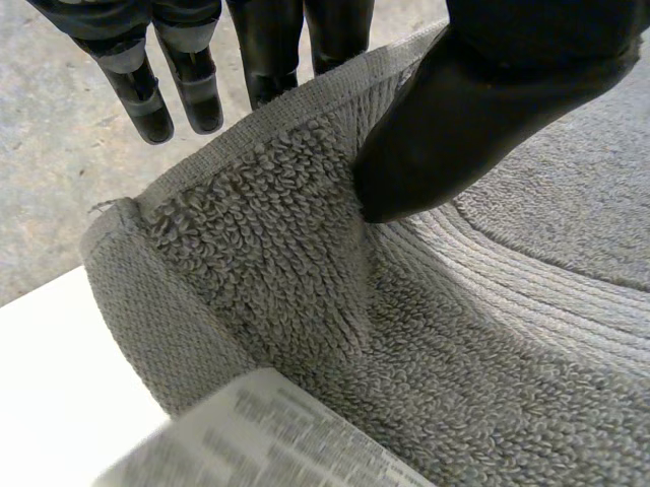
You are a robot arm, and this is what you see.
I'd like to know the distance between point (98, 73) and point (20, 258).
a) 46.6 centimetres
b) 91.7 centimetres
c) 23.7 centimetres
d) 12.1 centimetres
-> c) 23.7 centimetres
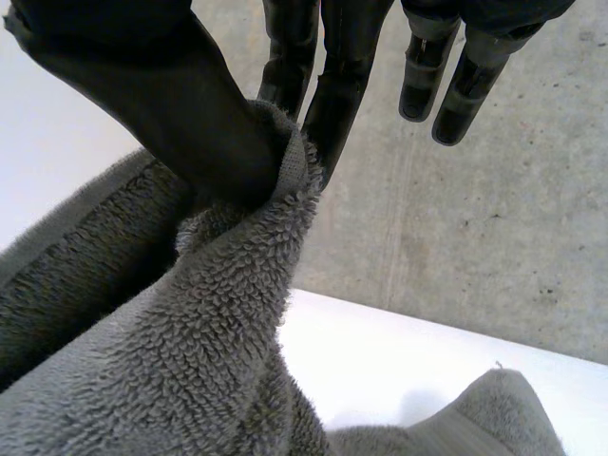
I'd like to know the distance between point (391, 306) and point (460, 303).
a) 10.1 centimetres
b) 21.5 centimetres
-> a) 10.1 centimetres
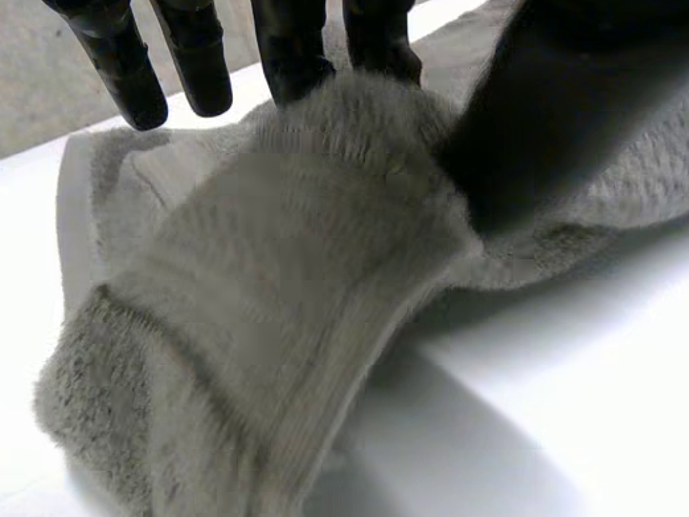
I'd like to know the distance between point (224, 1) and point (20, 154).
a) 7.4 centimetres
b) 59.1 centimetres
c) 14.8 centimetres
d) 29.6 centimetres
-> d) 29.6 centimetres
